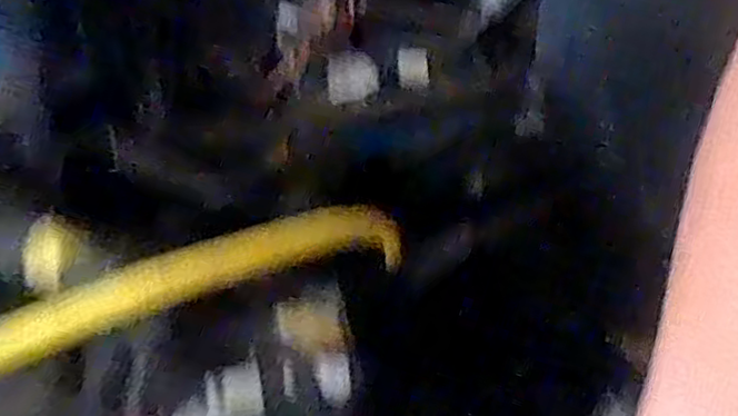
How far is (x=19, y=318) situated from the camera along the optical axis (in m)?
0.228

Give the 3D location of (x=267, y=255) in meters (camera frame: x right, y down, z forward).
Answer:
(-0.031, 0.015, 0.244)

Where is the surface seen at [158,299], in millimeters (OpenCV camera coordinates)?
(-59, 26, 225)

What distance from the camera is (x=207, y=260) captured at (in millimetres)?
234

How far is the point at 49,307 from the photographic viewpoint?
0.741ft

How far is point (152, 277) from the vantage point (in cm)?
22.6

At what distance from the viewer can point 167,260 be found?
229 mm

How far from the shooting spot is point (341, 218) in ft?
0.881

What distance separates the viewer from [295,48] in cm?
62.5

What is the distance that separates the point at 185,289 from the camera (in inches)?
8.96

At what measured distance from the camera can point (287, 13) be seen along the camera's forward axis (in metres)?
0.642
